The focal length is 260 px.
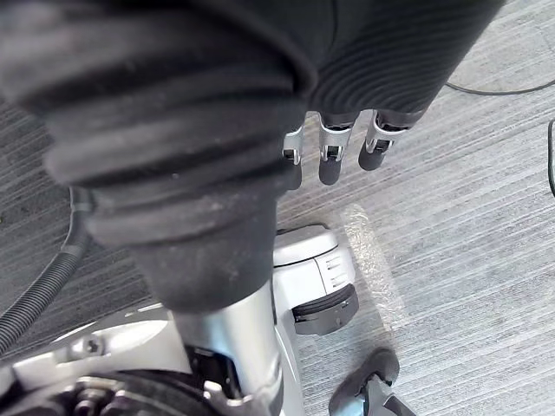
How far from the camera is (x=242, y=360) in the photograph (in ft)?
0.269

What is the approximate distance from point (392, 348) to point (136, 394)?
684mm

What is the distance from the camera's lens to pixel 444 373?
619 millimetres

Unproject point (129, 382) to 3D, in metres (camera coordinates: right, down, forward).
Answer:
(-0.043, 0.050, 0.080)

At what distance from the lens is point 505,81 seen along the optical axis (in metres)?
0.599

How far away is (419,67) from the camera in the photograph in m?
0.084

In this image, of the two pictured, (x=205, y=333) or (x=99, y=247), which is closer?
(x=205, y=333)

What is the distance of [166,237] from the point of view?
0.057 m

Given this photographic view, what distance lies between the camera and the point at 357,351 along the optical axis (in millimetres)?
634

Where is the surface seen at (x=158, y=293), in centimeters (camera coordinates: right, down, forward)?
(-3.2, 2.1, 7.3)

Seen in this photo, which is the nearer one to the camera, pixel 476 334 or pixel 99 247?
pixel 476 334

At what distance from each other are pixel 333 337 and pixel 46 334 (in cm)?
76.2

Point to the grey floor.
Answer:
(469, 217)

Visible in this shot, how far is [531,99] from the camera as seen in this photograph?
59.4 cm

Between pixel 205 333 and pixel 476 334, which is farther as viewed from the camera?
pixel 476 334

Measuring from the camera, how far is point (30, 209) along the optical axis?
72.2 centimetres

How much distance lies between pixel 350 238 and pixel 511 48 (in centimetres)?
56.8

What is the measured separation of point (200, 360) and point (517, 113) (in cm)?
82.2
